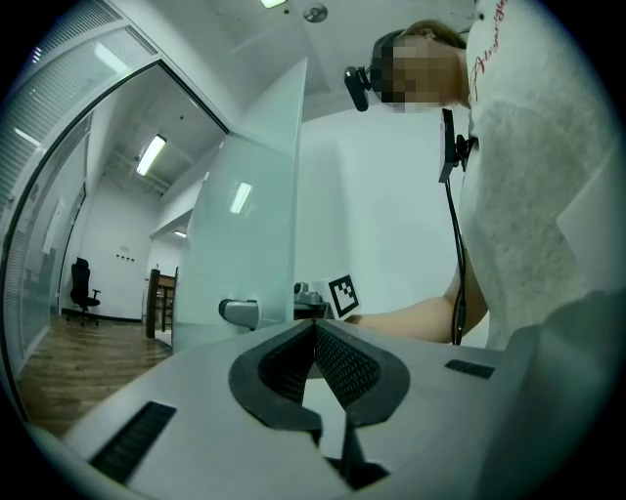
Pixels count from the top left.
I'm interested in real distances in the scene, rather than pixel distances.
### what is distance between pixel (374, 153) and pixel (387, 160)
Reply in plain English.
Pixel (387, 160) lies at a distance from pixel (374, 153) of about 98 millimetres.

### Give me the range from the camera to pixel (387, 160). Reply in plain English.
The camera sees pixel (387, 160) at a depth of 698 millimetres.

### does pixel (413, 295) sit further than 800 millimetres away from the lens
No

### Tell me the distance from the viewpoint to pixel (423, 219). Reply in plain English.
Pixel (423, 219) has a depth from the camera of 563 millimetres.

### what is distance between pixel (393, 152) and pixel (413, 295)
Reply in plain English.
The direct distance between pixel (393, 152) and pixel (413, 295) works out to 764 millimetres.

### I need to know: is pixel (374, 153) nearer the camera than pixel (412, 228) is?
No

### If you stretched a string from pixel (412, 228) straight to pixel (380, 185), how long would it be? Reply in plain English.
distance from pixel (412, 228) to pixel (380, 185) is roughly 274 millimetres

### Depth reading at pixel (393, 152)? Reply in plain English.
The z-distance from the camera to pixel (393, 152) is 694 millimetres.

